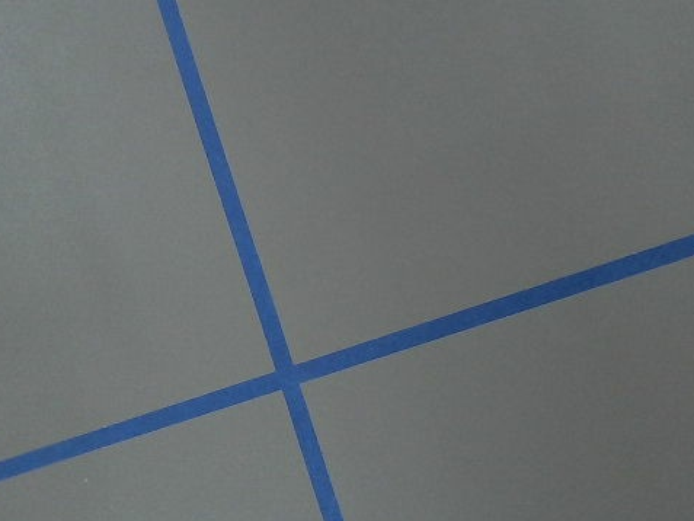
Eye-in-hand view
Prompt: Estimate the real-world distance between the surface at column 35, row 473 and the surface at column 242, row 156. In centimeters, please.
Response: roughly 21.2 centimeters

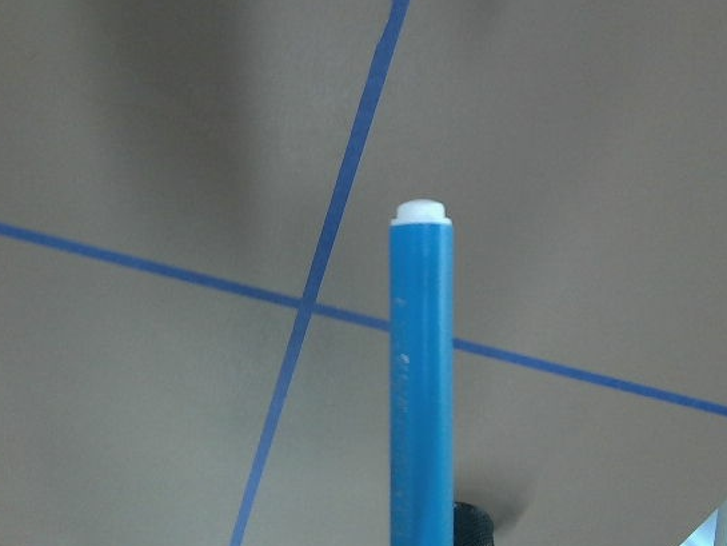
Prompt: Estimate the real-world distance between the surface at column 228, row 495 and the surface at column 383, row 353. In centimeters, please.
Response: roughly 26.4 centimeters

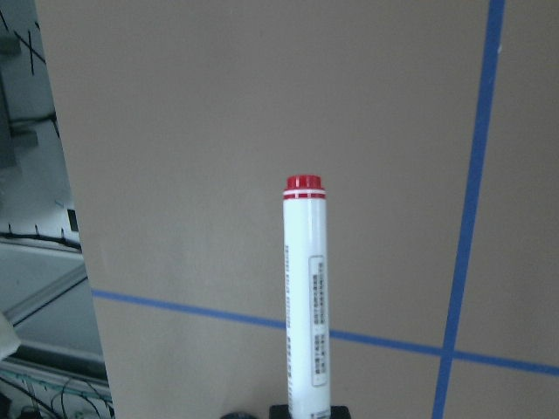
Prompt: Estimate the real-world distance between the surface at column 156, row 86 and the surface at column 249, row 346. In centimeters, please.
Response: roughly 28.7 centimeters

